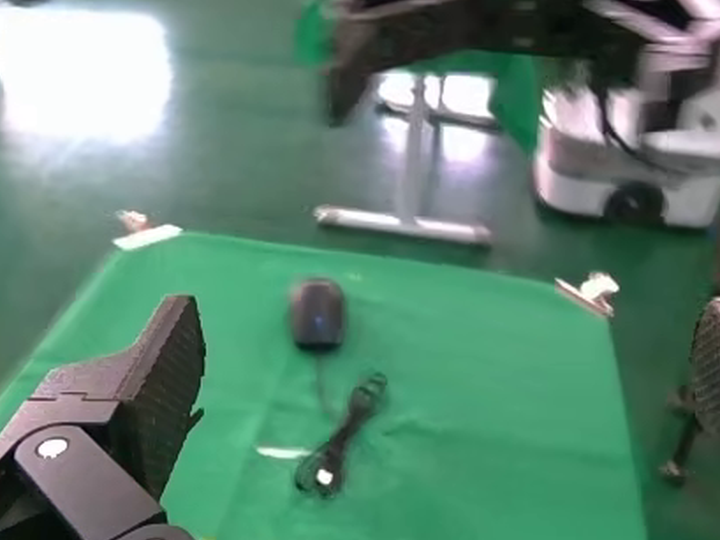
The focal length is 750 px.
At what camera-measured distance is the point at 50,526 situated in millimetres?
101

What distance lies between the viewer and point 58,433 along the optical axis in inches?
4.22

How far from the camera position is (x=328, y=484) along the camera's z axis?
2.159ft

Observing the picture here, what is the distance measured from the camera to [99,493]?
3.75 inches

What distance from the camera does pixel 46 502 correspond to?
9.7 centimetres

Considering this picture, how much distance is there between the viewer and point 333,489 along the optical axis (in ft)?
2.152

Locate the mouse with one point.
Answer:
[317,313]
